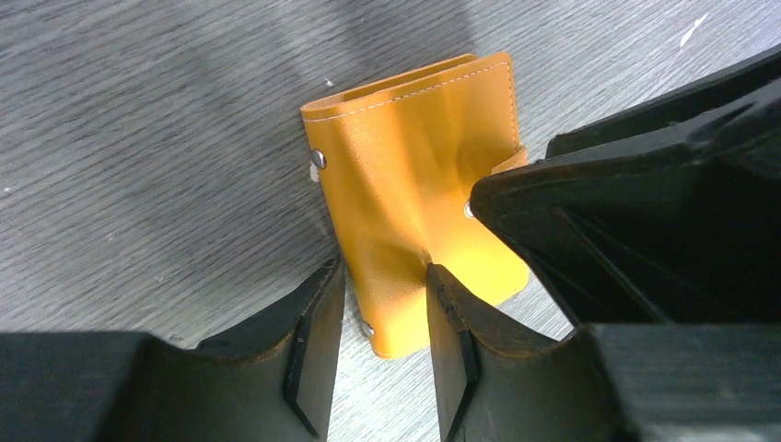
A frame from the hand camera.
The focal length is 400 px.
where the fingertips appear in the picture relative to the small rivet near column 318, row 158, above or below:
below
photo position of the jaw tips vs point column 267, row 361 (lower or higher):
higher
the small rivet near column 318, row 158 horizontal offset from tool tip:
1.9 cm left
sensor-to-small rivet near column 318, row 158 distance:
12.5 cm
